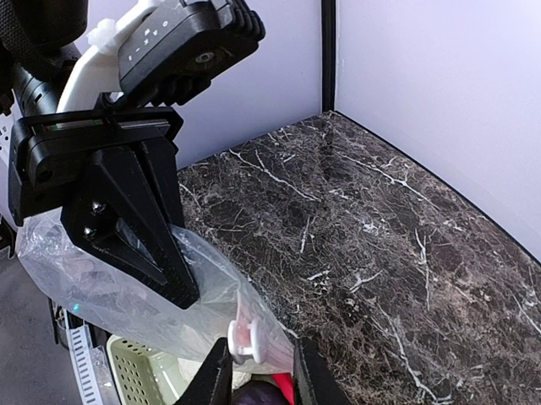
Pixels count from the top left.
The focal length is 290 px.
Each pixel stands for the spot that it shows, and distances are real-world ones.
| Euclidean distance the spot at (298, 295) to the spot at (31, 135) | 16.6 in |
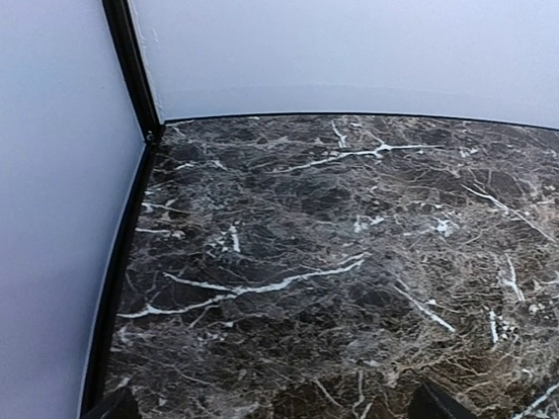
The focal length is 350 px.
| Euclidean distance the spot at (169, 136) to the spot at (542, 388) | 24.7 in |
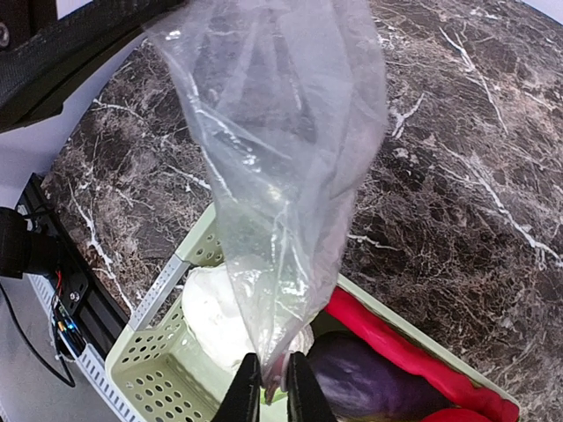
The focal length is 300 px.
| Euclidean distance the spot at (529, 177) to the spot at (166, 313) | 15.4 in |
